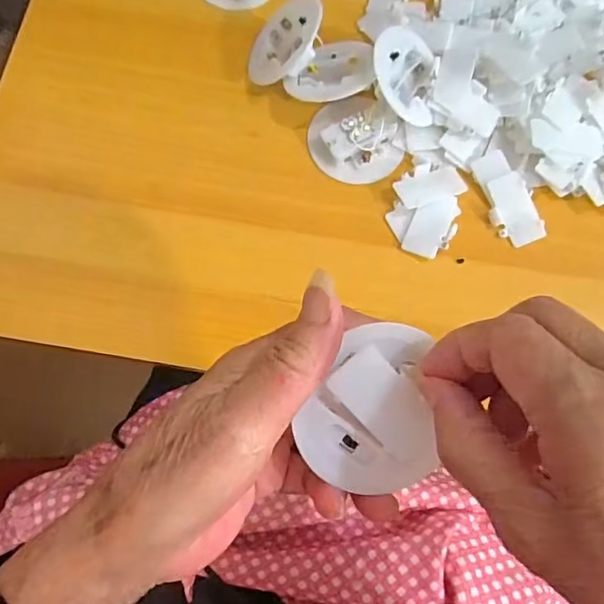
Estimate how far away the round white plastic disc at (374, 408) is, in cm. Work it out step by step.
Opposite edges: (367, 324), (367, 495)
True size ≈ 6.5 cm
Size in pixels = 495 - 324 = 171 px
Focal length ≈ 550 px
Distance = focal length × true size / size in pixels = 550 × 6.5 / 171 = 20.9 cm
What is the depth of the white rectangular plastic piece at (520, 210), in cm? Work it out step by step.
Opposite edges: (497, 177), (529, 244)
True size ≈ 4.9 cm
Size in pixels = √((529 - 497)² + (244 - 177)²) = 74 px
Distance = focal length × true size / size in pixels = 550 × 4.9 / 74 = 36.4 cm
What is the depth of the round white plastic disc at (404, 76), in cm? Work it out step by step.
Opposite edges: (407, 27), (404, 121)
True size ≈ 6.3 cm
Size in pixels = √((407 - 404)² + (121 - 27)²) = 94 px
Distance = focal length × true size / size in pixels = 550 × 6.3 / 94 = 36.9 cm
